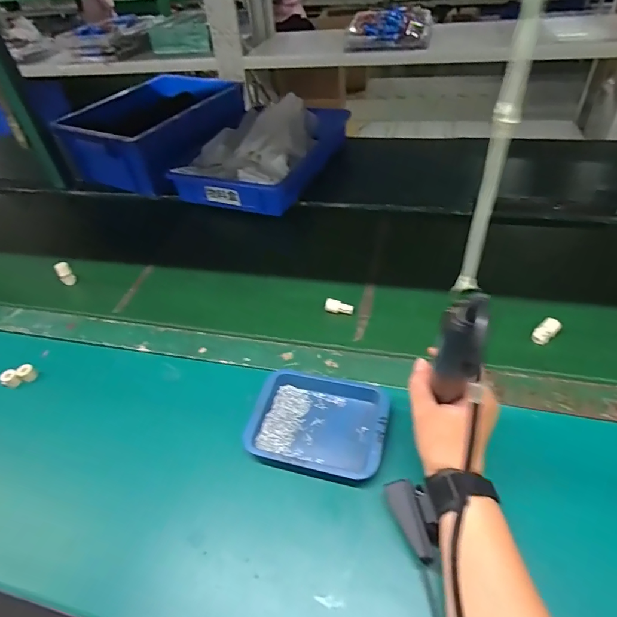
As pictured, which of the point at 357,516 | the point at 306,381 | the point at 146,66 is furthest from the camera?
the point at 146,66

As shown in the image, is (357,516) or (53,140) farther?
(53,140)

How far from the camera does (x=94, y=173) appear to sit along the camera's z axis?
1.000m

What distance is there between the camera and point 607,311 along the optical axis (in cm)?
59.7

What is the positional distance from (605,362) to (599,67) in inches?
90.61

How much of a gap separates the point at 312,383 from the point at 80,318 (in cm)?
39.6

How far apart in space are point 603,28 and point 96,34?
7.692 feet

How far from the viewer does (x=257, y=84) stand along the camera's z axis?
2.402 metres

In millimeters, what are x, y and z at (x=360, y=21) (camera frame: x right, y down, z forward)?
(252, -1395, 2012)

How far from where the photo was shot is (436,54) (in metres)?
1.921

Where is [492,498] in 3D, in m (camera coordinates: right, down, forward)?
(0.168, 0.173, 0.376)

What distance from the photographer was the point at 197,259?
107.6 centimetres

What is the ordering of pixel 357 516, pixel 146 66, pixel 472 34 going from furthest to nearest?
pixel 146 66, pixel 472 34, pixel 357 516

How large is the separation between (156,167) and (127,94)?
33.7 cm

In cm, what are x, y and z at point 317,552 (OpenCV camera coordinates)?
(0.9, 24.0, 40.7)

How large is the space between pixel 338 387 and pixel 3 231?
1.058 metres

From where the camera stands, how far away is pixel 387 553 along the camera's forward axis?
395 mm

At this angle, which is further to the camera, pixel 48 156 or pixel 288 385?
pixel 48 156

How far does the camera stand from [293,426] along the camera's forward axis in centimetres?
50.1

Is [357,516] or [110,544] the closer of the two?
[357,516]

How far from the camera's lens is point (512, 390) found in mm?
512

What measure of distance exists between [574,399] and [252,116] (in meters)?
0.945

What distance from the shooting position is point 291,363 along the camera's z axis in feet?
1.883
